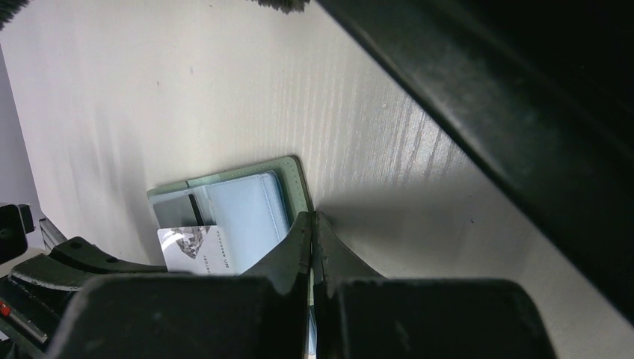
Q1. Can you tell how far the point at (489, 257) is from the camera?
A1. 11 centimetres

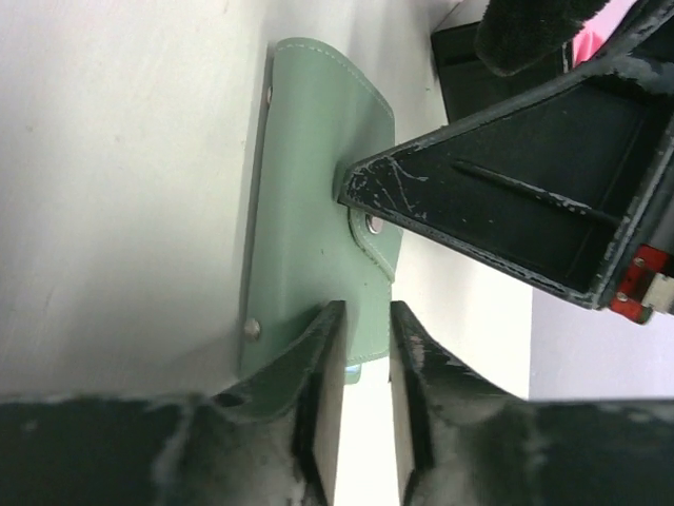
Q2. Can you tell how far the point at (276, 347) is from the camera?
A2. 13 centimetres

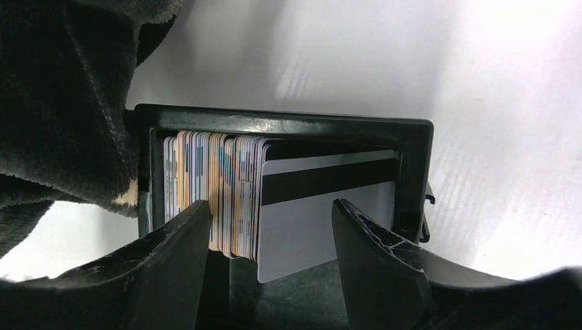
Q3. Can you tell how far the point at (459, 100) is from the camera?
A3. 19 centimetres

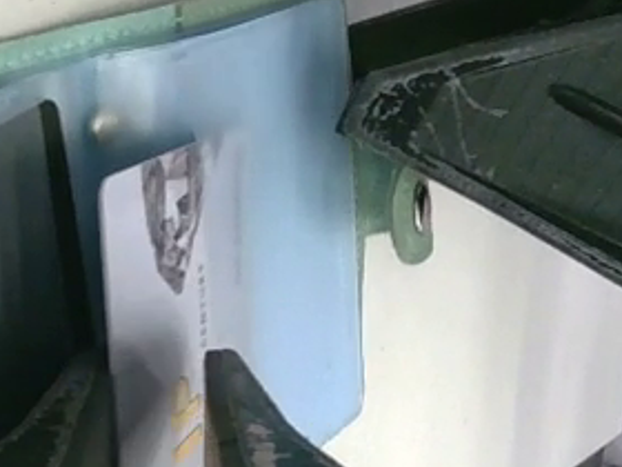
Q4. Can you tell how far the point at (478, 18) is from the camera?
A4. 22 centimetres

